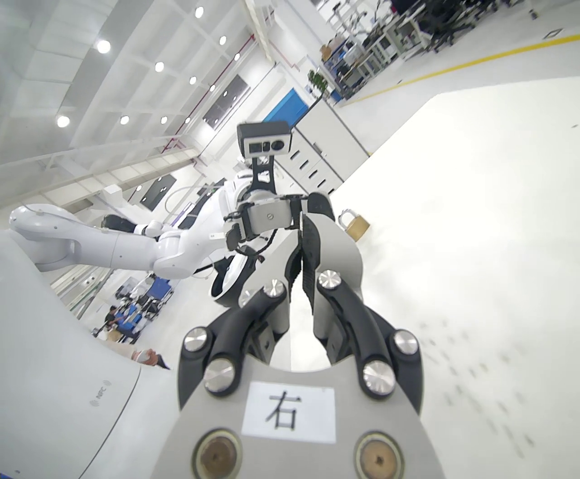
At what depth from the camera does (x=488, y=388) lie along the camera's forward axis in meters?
0.158

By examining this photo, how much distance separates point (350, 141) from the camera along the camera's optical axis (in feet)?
7.203

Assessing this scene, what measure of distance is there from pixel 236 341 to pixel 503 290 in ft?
0.843

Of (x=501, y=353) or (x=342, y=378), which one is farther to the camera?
(x=501, y=353)

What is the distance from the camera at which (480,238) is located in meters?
0.244

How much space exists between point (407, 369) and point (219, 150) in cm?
742.2

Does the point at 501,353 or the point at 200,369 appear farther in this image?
the point at 501,353

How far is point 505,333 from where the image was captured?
0.568ft

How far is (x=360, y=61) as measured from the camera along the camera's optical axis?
5.255 m

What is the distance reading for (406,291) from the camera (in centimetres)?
27.9

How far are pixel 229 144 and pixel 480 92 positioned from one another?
696.7 centimetres

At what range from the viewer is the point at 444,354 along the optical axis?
20.1 centimetres

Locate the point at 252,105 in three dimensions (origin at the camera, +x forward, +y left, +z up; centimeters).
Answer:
(635.1, 110.4, 358.9)

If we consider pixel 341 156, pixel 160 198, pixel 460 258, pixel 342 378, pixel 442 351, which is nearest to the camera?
pixel 342 378

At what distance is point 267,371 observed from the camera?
0.218 feet

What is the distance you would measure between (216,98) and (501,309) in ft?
24.849

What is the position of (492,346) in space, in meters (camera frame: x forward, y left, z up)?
(0.175, -0.180, -0.107)

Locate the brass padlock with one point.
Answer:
(352,226)
